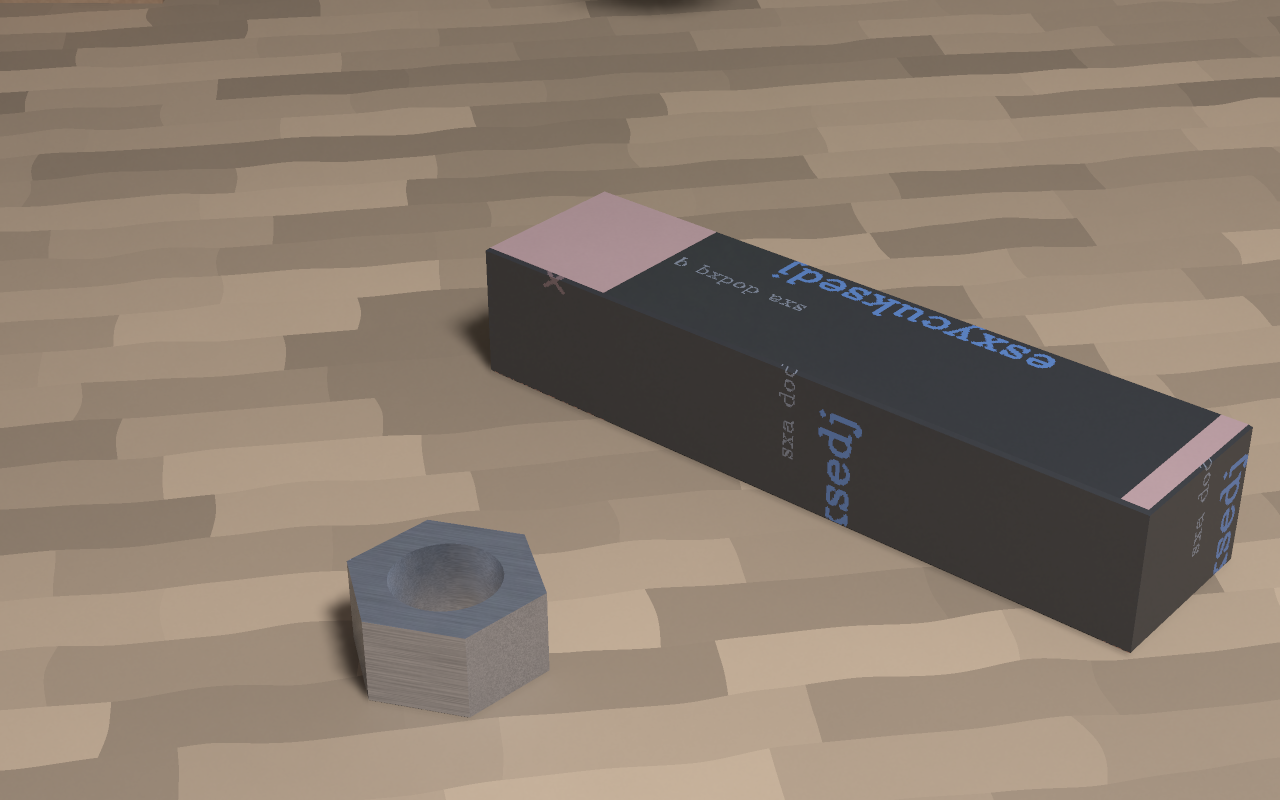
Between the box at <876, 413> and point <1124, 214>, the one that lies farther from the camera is point <1124, 214>.
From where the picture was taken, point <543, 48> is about 76cm away.
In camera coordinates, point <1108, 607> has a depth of 45cm.
